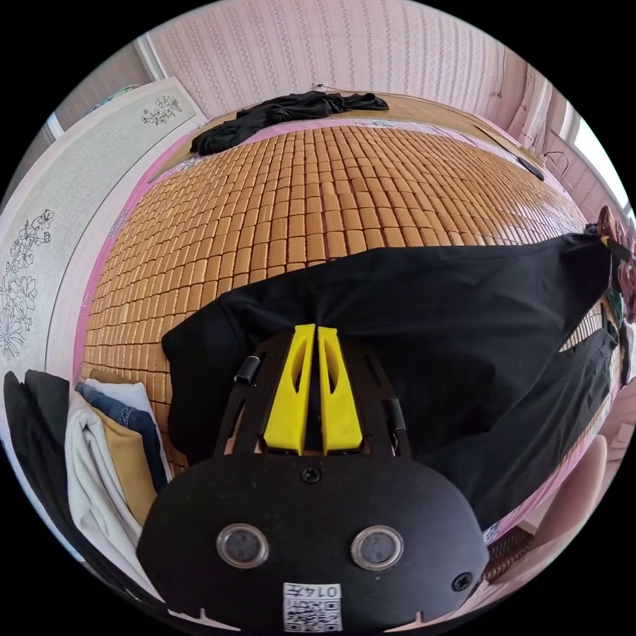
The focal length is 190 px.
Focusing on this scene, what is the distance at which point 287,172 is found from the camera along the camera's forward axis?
0.31m

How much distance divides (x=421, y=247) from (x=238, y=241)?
25.5cm

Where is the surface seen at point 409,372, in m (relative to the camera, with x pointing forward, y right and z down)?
(0.161, 0.086, 0.050)

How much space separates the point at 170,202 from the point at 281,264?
1.437 ft

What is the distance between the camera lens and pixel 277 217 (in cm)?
26.0

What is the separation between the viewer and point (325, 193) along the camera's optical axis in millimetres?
269

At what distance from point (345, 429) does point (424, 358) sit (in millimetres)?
133

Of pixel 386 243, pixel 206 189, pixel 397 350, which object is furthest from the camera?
pixel 206 189

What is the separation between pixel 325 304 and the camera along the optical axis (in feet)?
0.64

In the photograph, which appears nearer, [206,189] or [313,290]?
[313,290]

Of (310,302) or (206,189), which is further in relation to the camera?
(206,189)

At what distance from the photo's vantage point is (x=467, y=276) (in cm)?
19.0

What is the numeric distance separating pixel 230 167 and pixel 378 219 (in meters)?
0.41

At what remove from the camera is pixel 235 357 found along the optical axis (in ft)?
0.60

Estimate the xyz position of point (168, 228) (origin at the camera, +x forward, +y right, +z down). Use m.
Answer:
(0.314, -0.327, -0.200)

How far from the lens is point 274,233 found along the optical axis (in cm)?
24.9

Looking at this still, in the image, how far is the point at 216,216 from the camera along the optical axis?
28.7 centimetres

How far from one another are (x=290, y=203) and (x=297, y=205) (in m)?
0.01

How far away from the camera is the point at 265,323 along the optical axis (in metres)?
0.19

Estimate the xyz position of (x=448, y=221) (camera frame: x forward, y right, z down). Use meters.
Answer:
(0.233, 0.202, -0.152)

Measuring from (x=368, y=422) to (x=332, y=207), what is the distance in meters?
0.28

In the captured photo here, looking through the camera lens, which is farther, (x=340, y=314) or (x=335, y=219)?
(x=335, y=219)

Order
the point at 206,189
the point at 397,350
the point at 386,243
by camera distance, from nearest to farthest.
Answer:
1. the point at 397,350
2. the point at 386,243
3. the point at 206,189
